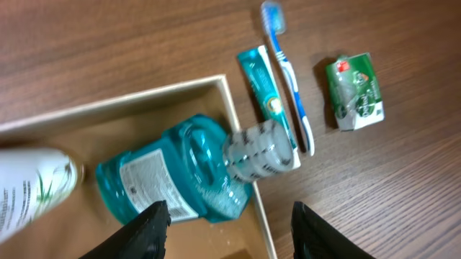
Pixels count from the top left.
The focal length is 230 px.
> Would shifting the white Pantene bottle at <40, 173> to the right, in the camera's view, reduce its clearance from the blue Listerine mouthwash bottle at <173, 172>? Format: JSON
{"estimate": "yes"}
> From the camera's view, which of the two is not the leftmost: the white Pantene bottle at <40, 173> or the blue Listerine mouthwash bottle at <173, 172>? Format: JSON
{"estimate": "the blue Listerine mouthwash bottle"}
